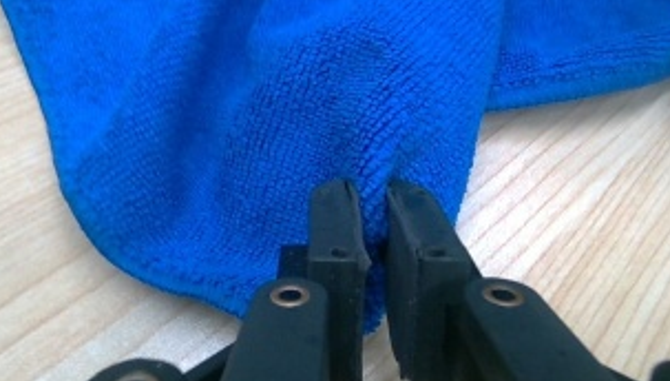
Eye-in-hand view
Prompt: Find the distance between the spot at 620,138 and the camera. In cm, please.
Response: It's about 15.3 cm away.

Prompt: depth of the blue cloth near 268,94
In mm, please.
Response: 114 mm or so.

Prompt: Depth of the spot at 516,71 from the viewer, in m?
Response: Its depth is about 0.159 m.

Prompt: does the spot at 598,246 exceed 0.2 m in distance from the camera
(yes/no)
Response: No

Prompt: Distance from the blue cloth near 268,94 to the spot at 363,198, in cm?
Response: Estimated: 3.6 cm.

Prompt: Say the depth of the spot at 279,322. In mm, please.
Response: Roughly 65 mm from the viewpoint.

